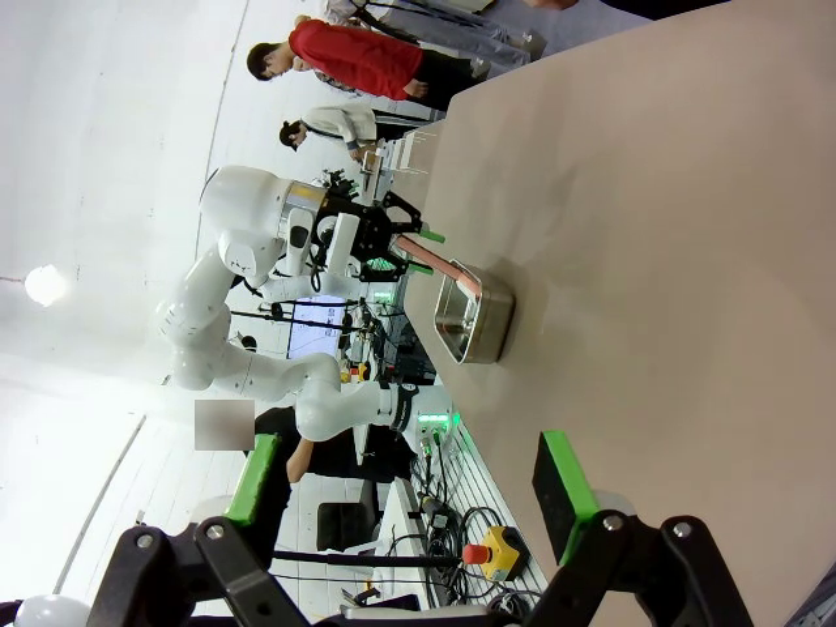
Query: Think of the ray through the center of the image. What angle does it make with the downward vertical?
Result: about 75°
